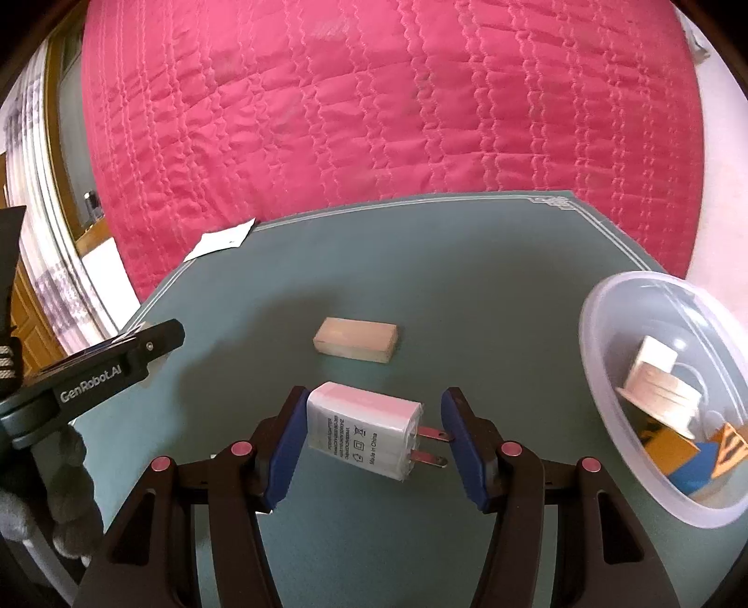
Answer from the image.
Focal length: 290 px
**Question:** Estimate the true distance between the white plug charger at (372,431) and the wooden block at (364,340). Reply in plain English.
**Answer:** Best guess: 11.3 cm.

**Question:** Tell me if the wooden block at (364,340) would slide into a 1.9 cm opening without touching the sides. Write 1 for yes and 0 for no.
**Answer:** 0

**Question:** Say which is nearer to the lens: the translucent plastic bowl at (614,309) or the white plug charger at (372,431). Reply in plain English.
**Answer:** The white plug charger is the nearer one.

